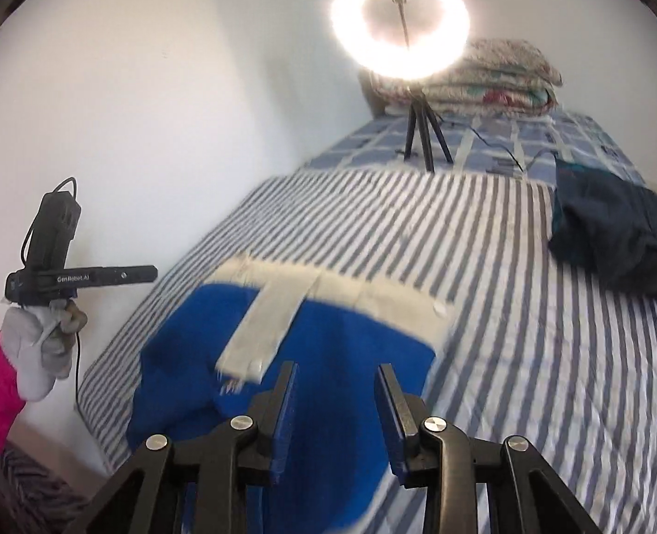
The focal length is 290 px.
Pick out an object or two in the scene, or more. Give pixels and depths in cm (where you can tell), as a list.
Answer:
- folded quilt (492, 79): 73.4 cm
- crumpled dark navy garment (621, 246)
- tripod (401, 32)

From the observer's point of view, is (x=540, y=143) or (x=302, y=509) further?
(x=540, y=143)

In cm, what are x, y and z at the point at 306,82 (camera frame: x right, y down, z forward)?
(-7.5, -63.0, 81.3)

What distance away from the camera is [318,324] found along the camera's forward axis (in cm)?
23.8

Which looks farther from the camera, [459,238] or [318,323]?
[459,238]

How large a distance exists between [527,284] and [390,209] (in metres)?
0.265

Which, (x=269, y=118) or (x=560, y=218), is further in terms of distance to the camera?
(x=269, y=118)

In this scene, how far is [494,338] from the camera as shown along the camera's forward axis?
0.236 meters

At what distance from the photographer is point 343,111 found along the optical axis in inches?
39.07

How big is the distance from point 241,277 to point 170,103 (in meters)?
0.492

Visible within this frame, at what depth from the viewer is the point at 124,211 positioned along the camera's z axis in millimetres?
455

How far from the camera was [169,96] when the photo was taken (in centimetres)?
47.8

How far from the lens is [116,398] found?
1.042 feet

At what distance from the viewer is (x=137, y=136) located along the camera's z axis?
44.4 cm

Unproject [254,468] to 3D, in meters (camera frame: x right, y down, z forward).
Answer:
(-0.020, 0.052, 0.058)

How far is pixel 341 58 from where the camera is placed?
938 millimetres

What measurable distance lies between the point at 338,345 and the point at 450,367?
0.111 m

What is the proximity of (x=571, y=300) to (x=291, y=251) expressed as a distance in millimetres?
409
